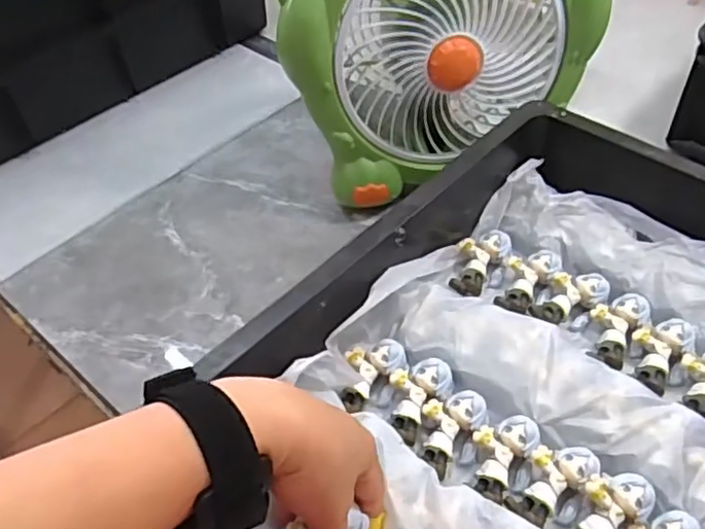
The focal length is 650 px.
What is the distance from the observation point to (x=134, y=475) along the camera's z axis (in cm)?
22.2

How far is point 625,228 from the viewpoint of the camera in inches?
20.15

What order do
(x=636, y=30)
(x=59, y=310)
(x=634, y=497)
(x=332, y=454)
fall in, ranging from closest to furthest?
(x=332, y=454)
(x=634, y=497)
(x=59, y=310)
(x=636, y=30)

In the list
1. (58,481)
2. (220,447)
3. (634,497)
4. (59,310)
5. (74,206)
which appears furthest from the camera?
(74,206)

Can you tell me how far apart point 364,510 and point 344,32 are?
332mm

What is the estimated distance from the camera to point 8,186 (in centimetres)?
64.2

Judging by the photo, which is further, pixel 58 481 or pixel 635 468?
pixel 635 468

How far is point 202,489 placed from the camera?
239 mm

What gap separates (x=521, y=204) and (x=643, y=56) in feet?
1.09

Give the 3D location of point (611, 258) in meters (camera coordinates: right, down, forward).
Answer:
(0.202, -0.004, 0.494)

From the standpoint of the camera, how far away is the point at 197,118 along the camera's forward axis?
27.13 inches

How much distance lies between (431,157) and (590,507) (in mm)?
303

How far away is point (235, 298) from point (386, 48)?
9.01 inches

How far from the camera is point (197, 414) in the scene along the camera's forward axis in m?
0.24

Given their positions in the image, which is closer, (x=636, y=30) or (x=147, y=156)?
(x=147, y=156)

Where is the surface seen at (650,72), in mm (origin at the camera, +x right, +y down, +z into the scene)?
(330, -211, 710)

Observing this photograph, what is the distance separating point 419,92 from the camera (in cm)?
52.5

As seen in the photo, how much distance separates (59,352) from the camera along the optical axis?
501 millimetres

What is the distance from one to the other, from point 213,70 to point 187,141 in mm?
120

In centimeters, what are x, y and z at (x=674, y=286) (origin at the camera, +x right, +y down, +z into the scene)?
(24.0, 1.7, 47.0)

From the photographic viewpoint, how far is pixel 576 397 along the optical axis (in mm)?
417

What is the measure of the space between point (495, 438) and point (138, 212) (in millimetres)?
380

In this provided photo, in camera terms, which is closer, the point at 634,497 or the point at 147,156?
the point at 634,497
